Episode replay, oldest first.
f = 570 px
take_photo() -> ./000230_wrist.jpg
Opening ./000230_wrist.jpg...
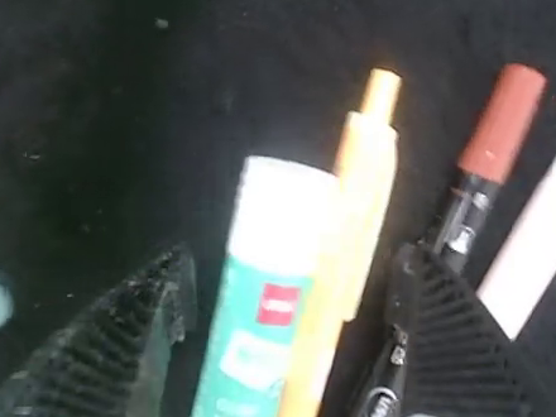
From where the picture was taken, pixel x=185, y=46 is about 4.8 inches away.
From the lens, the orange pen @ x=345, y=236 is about 4.9 inches away.
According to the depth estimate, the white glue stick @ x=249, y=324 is 4.7 inches from the camera.
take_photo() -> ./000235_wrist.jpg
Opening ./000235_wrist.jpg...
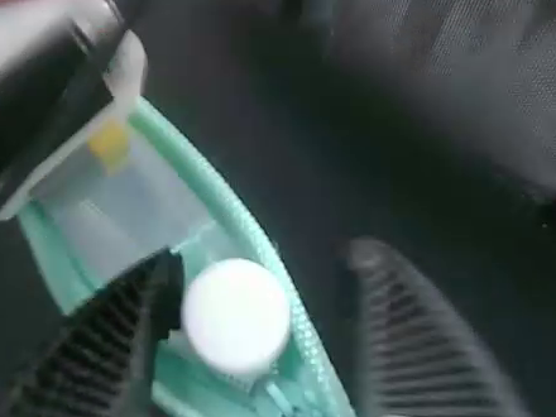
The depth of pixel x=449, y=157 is 17.9 inches.
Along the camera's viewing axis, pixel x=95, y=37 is 4.7 inches out.
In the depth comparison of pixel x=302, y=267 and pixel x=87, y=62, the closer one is pixel x=87, y=62.
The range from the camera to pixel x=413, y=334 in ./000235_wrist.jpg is 4.0 inches.
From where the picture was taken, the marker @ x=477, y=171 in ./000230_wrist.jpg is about 5.1 inches away.
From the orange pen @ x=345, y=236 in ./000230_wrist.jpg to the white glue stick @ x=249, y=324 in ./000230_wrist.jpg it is 1.1 inches.
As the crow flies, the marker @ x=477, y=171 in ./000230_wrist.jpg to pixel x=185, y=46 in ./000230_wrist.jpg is 2.8 inches.
